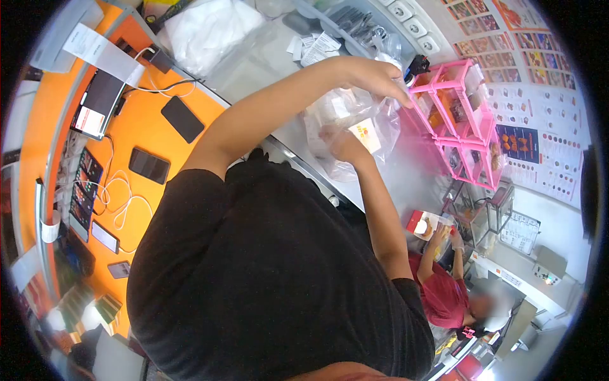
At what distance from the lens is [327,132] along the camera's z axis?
45.3 centimetres

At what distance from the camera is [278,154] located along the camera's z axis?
1.54 m

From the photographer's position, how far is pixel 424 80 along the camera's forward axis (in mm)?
651

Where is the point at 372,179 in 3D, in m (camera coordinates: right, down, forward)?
(0.159, -0.032, 0.399)

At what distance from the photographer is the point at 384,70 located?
0.23 m

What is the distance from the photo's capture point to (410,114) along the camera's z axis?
76.9 centimetres

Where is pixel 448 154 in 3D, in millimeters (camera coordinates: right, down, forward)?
(831, -218, 827)

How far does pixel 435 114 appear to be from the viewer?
0.74 metres

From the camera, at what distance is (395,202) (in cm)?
86.8

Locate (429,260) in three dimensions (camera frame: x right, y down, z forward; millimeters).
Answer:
(696, 352, 816)

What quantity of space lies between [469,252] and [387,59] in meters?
1.85

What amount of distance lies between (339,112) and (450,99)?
1.996 feet

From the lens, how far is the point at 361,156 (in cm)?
40.1

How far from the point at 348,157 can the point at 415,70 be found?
1.951 ft

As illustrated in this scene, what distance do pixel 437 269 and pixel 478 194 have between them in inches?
35.39

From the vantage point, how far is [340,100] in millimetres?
503
